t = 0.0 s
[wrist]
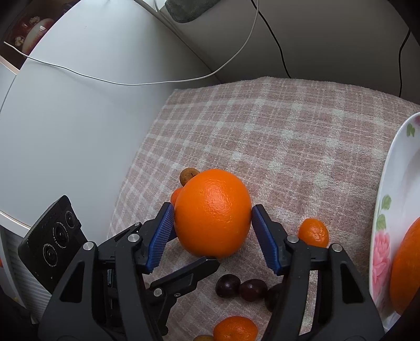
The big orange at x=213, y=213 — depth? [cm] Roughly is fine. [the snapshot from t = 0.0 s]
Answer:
Roughly 10 cm.
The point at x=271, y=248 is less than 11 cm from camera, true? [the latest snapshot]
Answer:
Yes.
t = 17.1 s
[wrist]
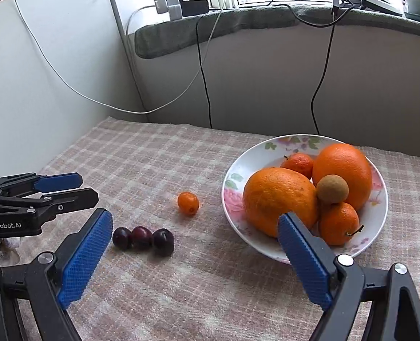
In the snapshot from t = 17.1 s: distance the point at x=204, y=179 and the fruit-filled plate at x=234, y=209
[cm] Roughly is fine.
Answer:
Roughly 9 cm.
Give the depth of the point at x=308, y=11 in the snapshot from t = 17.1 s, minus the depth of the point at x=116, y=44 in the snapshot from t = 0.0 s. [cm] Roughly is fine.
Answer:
5 cm.
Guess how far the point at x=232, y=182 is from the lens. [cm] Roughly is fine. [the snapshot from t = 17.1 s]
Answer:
Roughly 24 cm.
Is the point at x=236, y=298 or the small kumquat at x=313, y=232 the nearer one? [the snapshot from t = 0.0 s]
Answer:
The small kumquat at x=313, y=232.
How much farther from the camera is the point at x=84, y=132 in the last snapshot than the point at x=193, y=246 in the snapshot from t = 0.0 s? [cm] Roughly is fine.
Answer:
38 cm.
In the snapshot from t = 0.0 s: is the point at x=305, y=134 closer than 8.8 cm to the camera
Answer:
No.
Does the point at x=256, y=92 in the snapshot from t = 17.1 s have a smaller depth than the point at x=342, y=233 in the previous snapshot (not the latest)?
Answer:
No.
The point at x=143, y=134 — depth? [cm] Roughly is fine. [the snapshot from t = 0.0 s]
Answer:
Roughly 36 cm.
